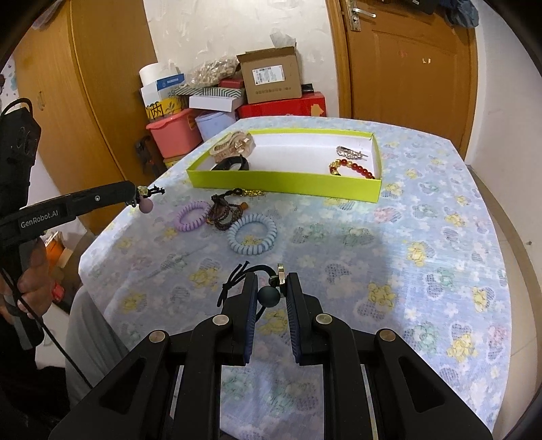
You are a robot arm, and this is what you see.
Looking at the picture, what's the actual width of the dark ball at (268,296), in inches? 0.5 inches or so.
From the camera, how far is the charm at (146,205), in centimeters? I'd say 17.6 centimeters.
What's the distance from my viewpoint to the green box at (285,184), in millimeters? It's 252 millimeters away.
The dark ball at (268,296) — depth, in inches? Roughly 4.5 inches from the viewpoint.
